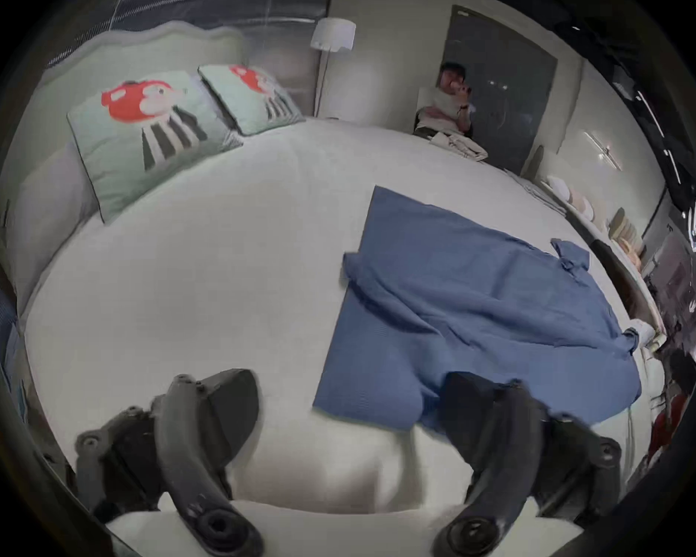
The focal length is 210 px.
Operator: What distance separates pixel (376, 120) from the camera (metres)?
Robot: 1.991
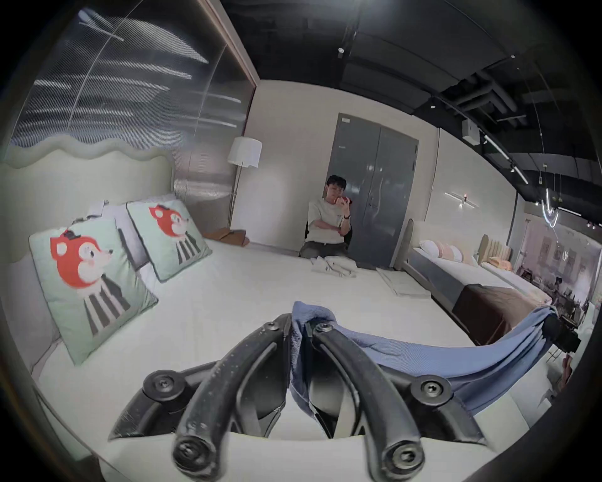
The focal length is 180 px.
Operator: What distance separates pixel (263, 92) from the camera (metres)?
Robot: 2.173
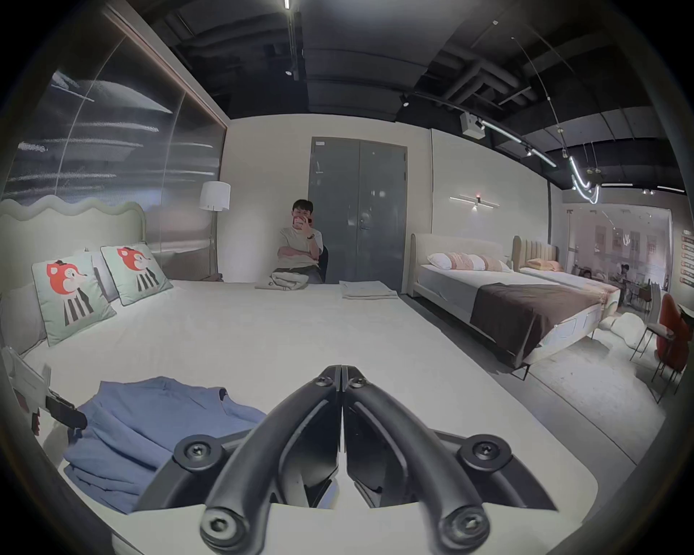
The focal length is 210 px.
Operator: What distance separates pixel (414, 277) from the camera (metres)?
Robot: 2.897
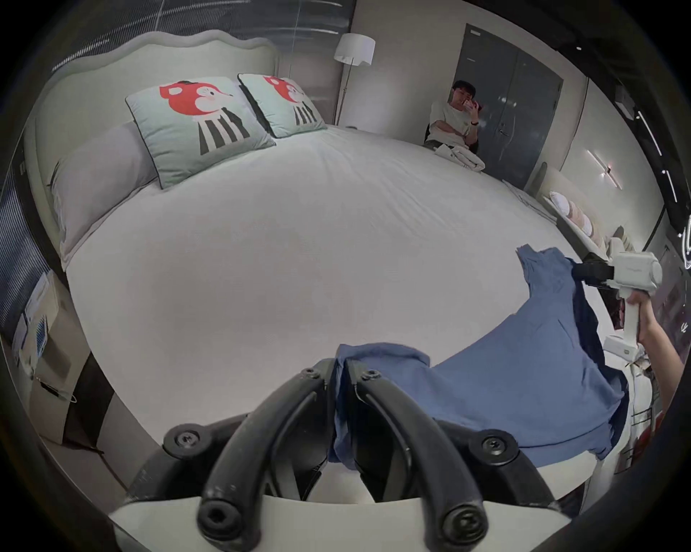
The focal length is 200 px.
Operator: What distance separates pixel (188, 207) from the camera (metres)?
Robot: 0.296
